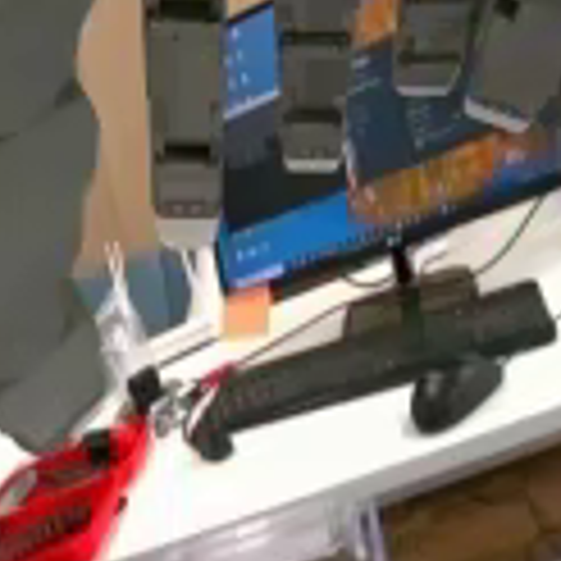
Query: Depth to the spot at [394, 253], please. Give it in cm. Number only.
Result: 92.4
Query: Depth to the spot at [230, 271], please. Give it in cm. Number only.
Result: 97.5
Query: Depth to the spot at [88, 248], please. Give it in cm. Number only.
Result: 265.9
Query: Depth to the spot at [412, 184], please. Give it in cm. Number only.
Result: 90.8
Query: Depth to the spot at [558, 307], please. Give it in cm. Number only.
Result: 74.6
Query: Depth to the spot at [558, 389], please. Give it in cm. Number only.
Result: 57.7
